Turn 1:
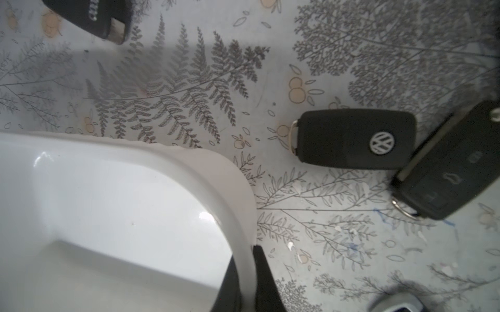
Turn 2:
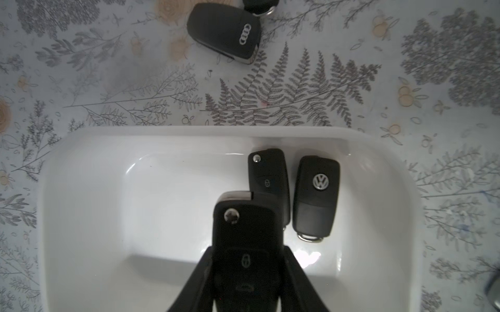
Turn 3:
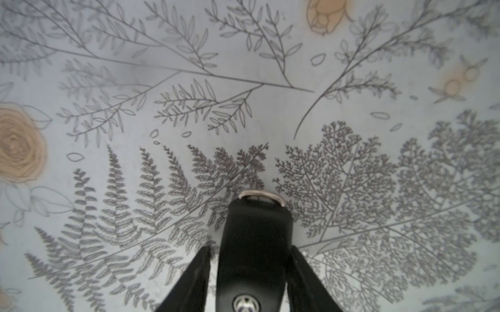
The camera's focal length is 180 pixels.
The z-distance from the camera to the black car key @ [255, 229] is 7.8 cm.
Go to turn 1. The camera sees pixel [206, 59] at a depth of 12.8 cm.
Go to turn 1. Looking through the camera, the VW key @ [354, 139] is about 10.4 cm away.
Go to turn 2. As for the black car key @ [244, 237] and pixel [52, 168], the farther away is pixel [52, 168].
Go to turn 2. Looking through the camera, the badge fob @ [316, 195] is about 14.4 cm away.
